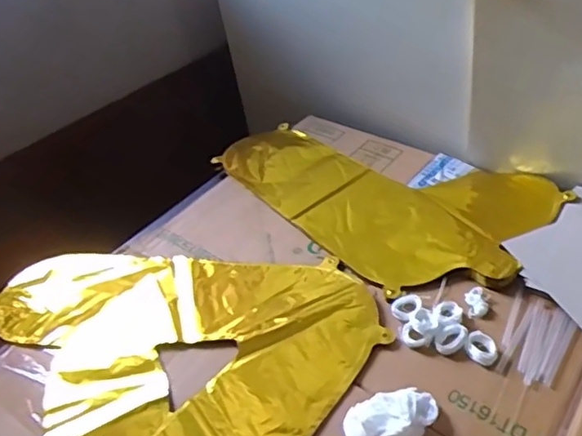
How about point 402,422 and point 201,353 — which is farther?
point 201,353

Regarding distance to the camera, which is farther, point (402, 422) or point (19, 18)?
point (19, 18)

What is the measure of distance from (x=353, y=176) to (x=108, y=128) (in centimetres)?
57.9

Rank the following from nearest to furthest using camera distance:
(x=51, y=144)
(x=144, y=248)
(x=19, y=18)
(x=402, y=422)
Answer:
(x=402, y=422) < (x=144, y=248) < (x=19, y=18) < (x=51, y=144)

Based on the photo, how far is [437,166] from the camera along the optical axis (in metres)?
0.699

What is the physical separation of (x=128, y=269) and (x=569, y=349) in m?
0.446

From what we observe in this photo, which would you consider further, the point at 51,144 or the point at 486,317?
the point at 51,144

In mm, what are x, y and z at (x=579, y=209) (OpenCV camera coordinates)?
(309, -8, 583)

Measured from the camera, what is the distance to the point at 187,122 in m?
1.201

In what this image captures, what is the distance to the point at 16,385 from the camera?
566 mm

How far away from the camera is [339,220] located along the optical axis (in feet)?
2.103

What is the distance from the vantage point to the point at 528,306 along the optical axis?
51.6 cm

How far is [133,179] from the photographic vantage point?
1198 millimetres

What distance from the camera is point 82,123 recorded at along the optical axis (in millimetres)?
1049

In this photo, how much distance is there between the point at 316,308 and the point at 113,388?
0.613 ft

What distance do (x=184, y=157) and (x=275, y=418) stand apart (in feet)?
2.790

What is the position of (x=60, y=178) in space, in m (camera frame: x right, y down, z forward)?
(-0.413, -0.075, 1.092)

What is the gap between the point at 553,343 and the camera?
0.486 m

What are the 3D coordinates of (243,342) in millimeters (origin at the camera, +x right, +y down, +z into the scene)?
(-41, 111, 541)

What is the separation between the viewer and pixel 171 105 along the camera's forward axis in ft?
3.792

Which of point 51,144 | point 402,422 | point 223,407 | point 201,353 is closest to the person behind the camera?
point 402,422

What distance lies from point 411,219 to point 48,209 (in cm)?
76.0

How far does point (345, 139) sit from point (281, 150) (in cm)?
9.3
